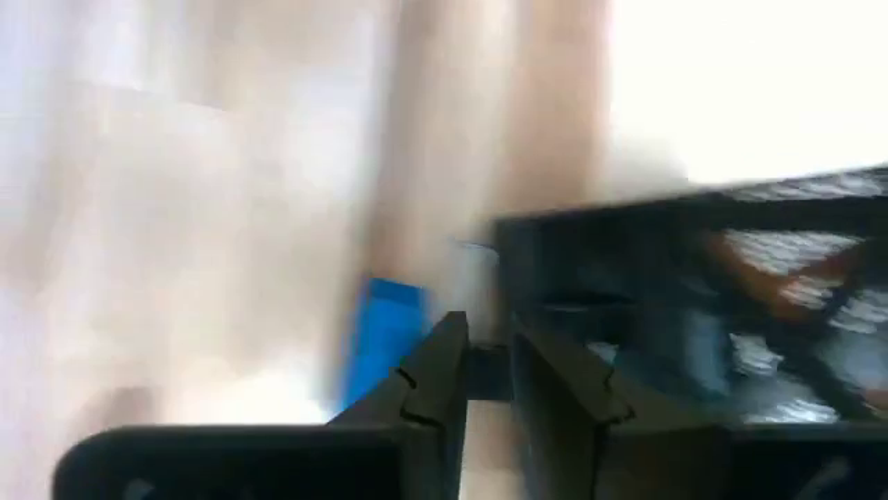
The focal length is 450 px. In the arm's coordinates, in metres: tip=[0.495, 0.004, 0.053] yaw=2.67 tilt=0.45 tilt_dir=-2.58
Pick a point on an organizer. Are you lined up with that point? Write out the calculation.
Organizer: at (722, 297)
Spot straight below the gripper: (443, 307)
Error right in the image ≈ 0.090 m
Error up in the image ≈ 0.004 m
Image right, in the arm's axes = (cos(yaw), sin(yaw)) = (cos(2.67), sin(2.67)) = (-0.891, 0.454)
Image up, in the arm's axes = (-sin(yaw), cos(yaw)) = (-0.454, -0.891)
Move = error right × image right + error up × image up = 0.090 × (-0.891, 0.454) + 0.004 × (-0.454, -0.891) = (-0.082, 0.037) m
Target = tip + move = (0.495, 0.004) + (-0.082, 0.037) = (0.413, 0.041) m
Length of the move = √((-0.082)² + 0.037²) = 0.090 m
Lined up (within 0.02 m)? 0.090 ≥ 0.02, so no
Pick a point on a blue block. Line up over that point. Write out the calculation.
Blue block: at (378, 338)
Spot straight below the gripper: (443, 307)
Error right in the image ≈ -0.024 m
Error up in the image ≈ -0.010 m
Image right, in the arm's axes = (cos(yaw), sin(yaw)) = (cos(2.67), sin(2.67)) = (-0.891, 0.454)
Image up, in the arm's axes = (-sin(yaw), cos(yaw)) = (-0.454, -0.891)
Move = error right × image right + error up × image up = -0.024 × (-0.891, 0.454) + (-0.010) × (-0.454, -0.891) = (0.026, -0.002) m
Target = tip + move = (0.495, 0.004) + (0.026, -0.002) = (0.521, 0.002) m
Length of the move = √(0.026² + (-0.002)²) = 0.026 m
Lined up already (within 0.02 m)? 0.026 ≥ 0.02, so no
